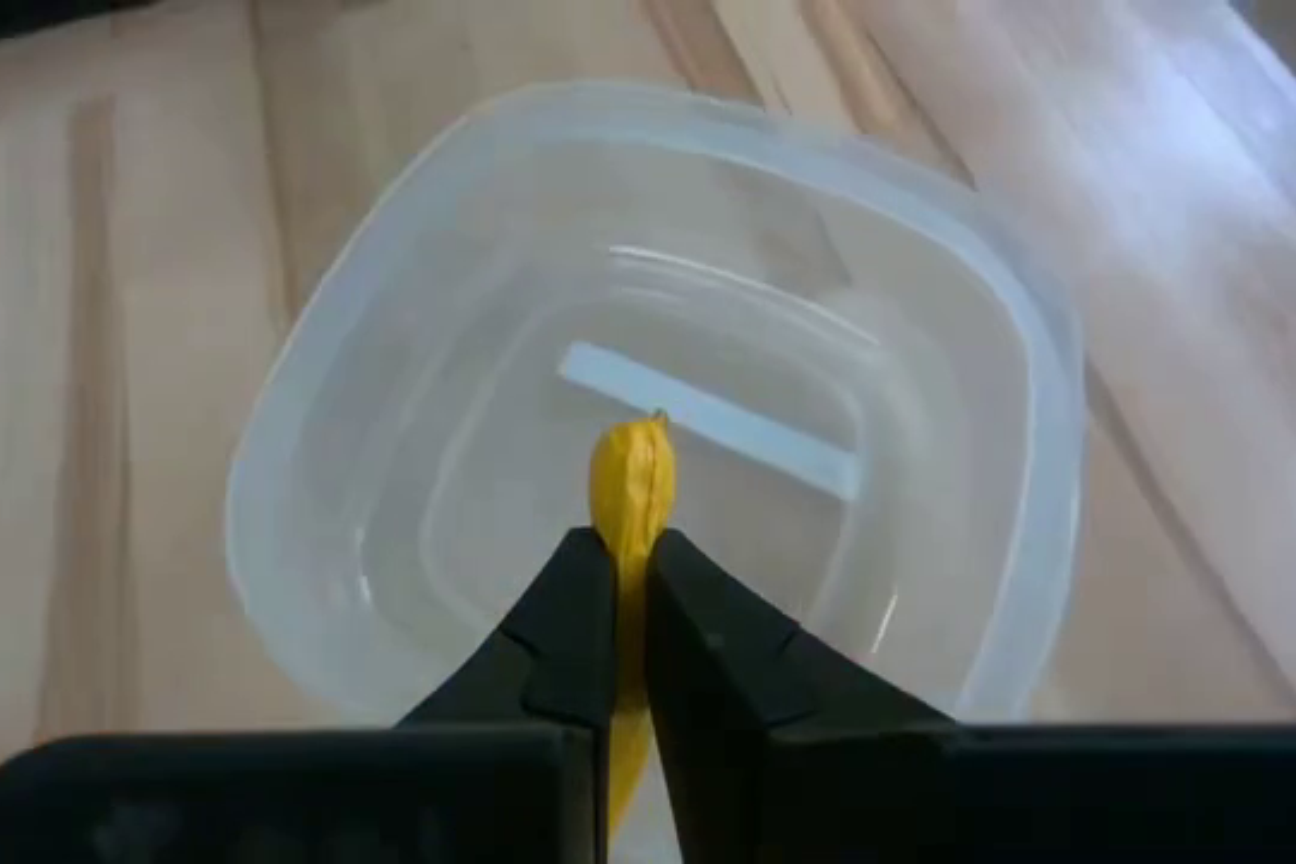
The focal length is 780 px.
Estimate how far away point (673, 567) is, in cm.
9.1
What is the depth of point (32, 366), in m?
0.238
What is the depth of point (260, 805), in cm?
3.5
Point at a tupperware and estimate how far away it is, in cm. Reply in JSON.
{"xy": [956, 265], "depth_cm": 22.6}
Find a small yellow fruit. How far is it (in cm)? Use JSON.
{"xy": [630, 490], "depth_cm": 10.2}
